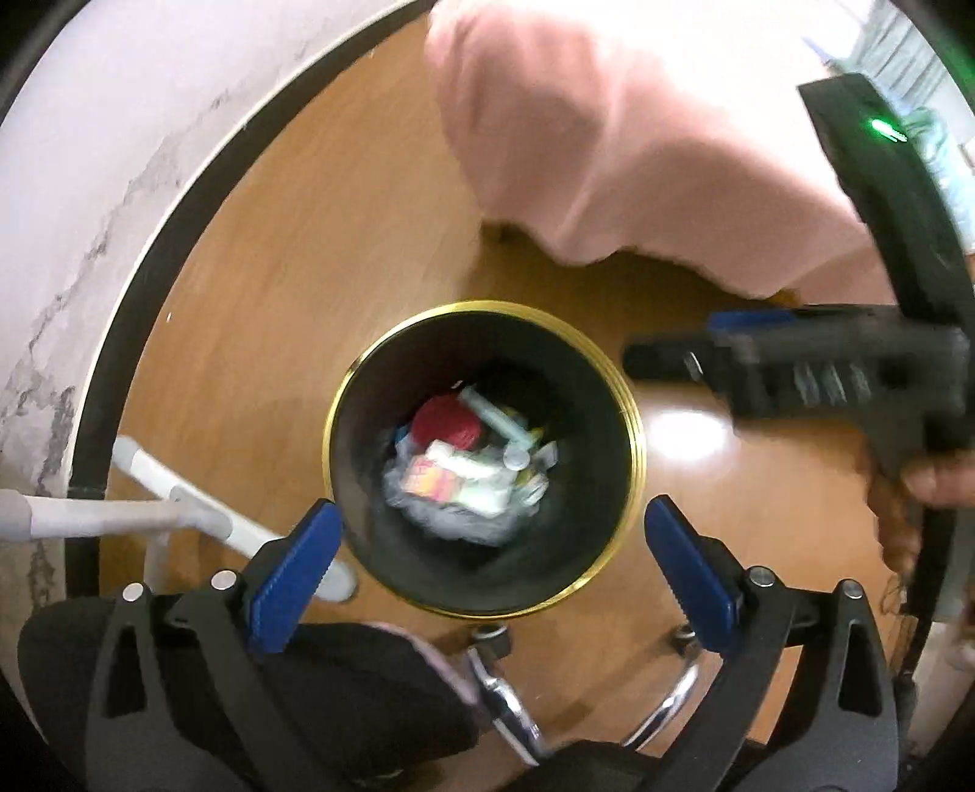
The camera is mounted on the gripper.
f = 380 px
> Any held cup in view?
nope
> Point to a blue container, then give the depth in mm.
blue container not found
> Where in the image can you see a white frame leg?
(183, 505)
